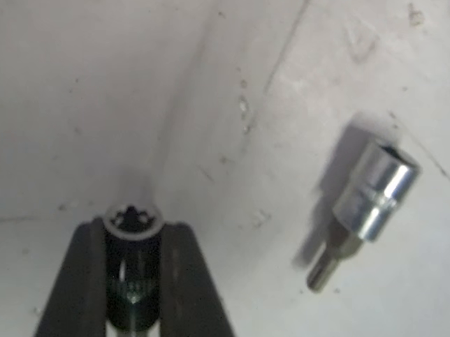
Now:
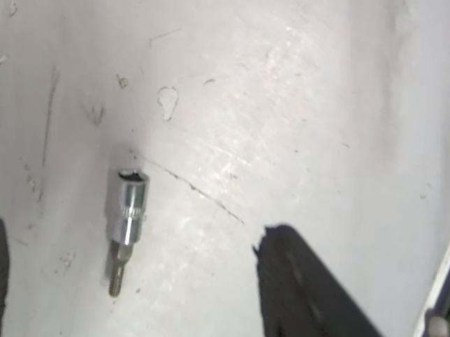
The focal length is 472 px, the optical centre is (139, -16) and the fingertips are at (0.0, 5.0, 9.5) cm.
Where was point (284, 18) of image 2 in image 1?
out of view
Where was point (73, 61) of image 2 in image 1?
out of view
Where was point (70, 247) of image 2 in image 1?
[267, 205]
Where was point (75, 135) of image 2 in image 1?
[322, 65]
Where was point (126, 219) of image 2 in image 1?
[370, 206]
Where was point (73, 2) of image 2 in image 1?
out of view
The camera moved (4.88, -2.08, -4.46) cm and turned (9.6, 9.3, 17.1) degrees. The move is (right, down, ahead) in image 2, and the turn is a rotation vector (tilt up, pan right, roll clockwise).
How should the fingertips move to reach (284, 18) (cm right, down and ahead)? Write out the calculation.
Same point in image 1: out of view, so can't triangulate
Estimated depth ≈ 15.9 cm
Right of the camera = (x - centre x) * depth / focal length = (284 - 139) * 15.9 / 472 = 4.9 cm
Down from the camera = (y - centre y) * depth / focal length = (18 - (-16)) * 15.9 / 472 = 1.1 cm
From the fingertips = (right, down, depth) - fingertips = (4.9, 1.1, 15.9) - (0.0, 5.0, 9.5) = (4.9, -3.9, 6.4) cm
If I closed now, would that point be between the fingertips? no
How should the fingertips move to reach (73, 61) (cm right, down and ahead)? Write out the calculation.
Same point in image 1: out of view, so can't triangulate
Estimated depth ≈ 15.0 cm
Right of the camera = (x - centre x) * depth / focal length = (73 - 139) * 15.0 / 472 = -2.1 cm
Down from the camera = (y - centre y) * depth / focal length = (61 - (-16)) * 15.0 / 472 = 2.4 cm
From the fingertips = (right, down, depth) - fingertips = (-2.1, 2.4, 15.0) - (0.0, 5.0, 9.5) = (-2.1, -2.6, 5.5) cm
If I closed now, would that point be between the fingertips? no
